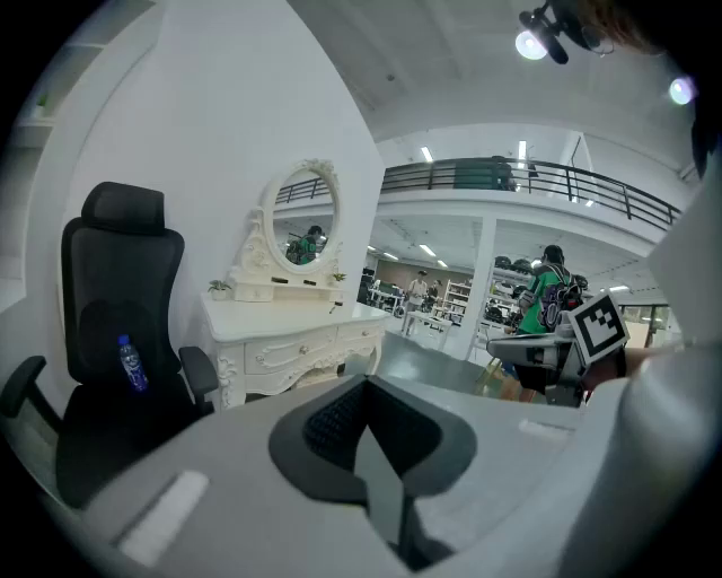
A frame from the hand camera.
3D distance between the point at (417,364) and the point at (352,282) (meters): 1.5
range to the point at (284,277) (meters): 0.9
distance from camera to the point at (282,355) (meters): 0.5
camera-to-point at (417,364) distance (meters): 2.1
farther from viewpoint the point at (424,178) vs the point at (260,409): point at (424,178)
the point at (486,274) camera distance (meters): 2.3
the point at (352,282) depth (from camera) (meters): 1.4
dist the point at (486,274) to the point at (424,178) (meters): 2.3
